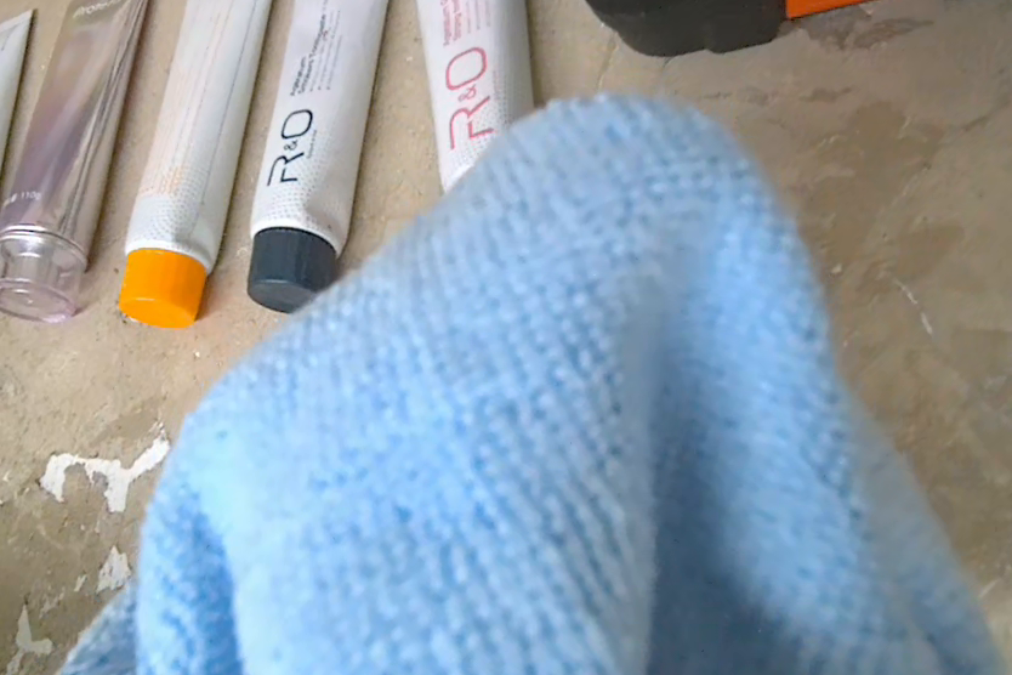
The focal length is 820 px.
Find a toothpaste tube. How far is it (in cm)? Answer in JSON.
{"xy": [300, 225], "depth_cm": 27.3}
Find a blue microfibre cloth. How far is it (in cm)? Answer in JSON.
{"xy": [543, 624], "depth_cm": 6.2}
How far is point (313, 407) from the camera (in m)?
0.074
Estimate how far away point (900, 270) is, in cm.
22.2
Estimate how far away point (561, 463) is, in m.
0.065
